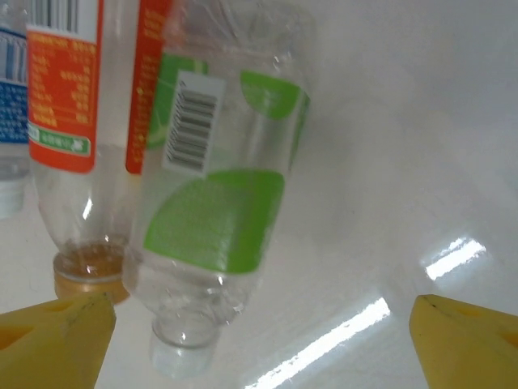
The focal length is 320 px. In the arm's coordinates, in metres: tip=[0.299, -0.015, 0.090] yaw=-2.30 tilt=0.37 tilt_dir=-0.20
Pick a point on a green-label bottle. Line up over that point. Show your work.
Green-label bottle: at (218, 186)
Spot straight below the gripper: (289, 237)
Offset right in the image ~ -0.019 m
Offset up in the image ~ 0.034 m
Image right, in the arm's axes = (cos(yaw), sin(yaw)) = (cos(-2.30), sin(-2.30)) = (-0.666, -0.746)
Image up, in the arm's axes = (-sin(yaw), cos(yaw)) = (0.746, -0.666)
Move = offset right * image right + offset up * image up = -0.019 * (-0.666, -0.746) + 0.034 * (0.746, -0.666) = (0.038, -0.008) m
Goal = tip + move = (0.299, -0.015) + (0.038, -0.008) = (0.337, -0.023) m
Length of the move = sqrt(0.038**2 + (-0.008)**2) = 0.039 m
Already lined up (within 0.02 m)? 0.039 >= 0.02, so no
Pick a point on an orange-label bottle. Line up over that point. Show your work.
Orange-label bottle: at (81, 105)
Spot straight below the gripper: (289, 237)
Offset right in the image ~ -0.072 m
Offset up in the image ~ 0.062 m
Image right, in the arm's axes = (cos(yaw), sin(yaw)) = (cos(-2.30), sin(-2.30)) = (-0.666, -0.746)
Image up, in the arm's axes = (-sin(yaw), cos(yaw)) = (0.746, -0.666)
Move = offset right * image right + offset up * image up = -0.072 * (-0.666, -0.746) + 0.062 * (0.746, -0.666) = (0.094, 0.012) m
Goal = tip + move = (0.299, -0.015) + (0.094, 0.012) = (0.393, -0.003) m
Length of the move = sqrt(0.094**2 + 0.012**2) = 0.095 m
Already lined up (within 0.02 m)? 0.095 >= 0.02, so no
